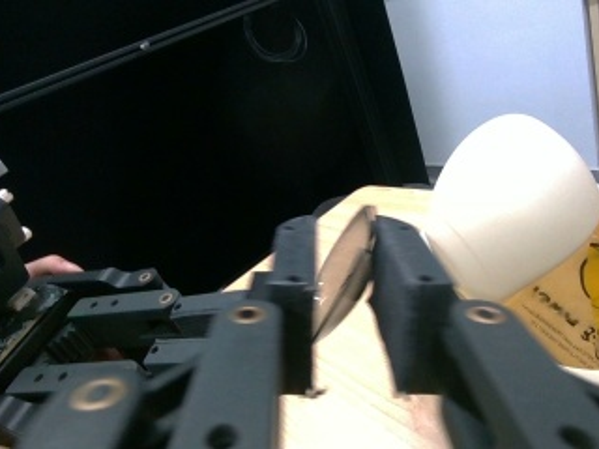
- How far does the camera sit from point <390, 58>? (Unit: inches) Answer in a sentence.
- The depth of point <390, 58> is 65.1 inches.
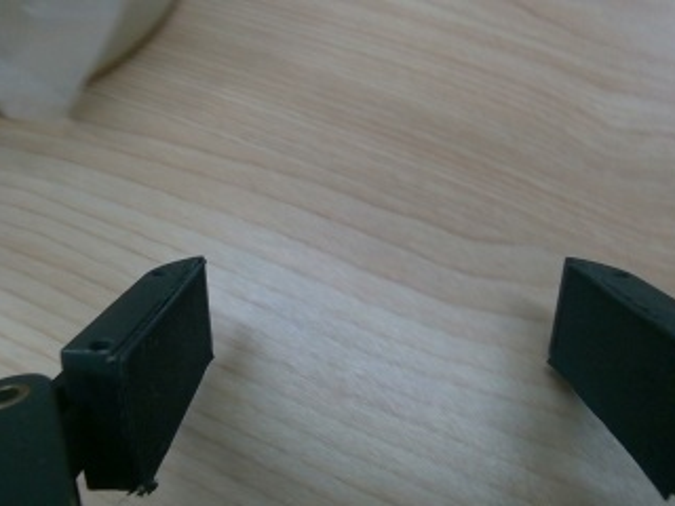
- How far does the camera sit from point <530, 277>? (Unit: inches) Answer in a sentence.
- The depth of point <530, 277> is 4.5 inches.
